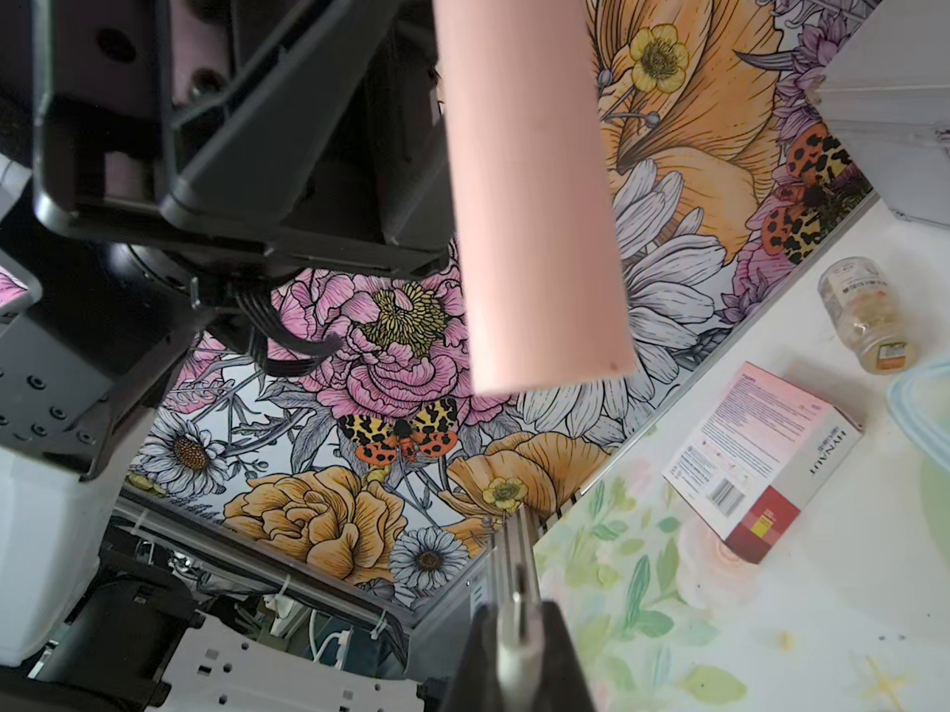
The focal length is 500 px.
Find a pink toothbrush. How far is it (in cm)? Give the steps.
Position in the image: (525, 146)
Edge pixels: (448, 140), (599, 127)
Size in the image = √((599 − 448)² + (140 − 127)²) = 152 px
Real size ≈ 2.3 cm
Distance from the camera = focal length × real size / size in the image = 500 × 2.3 / 152 = 7.6 cm
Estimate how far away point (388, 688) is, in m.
0.415
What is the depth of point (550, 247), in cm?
6.8
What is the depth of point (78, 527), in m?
0.240
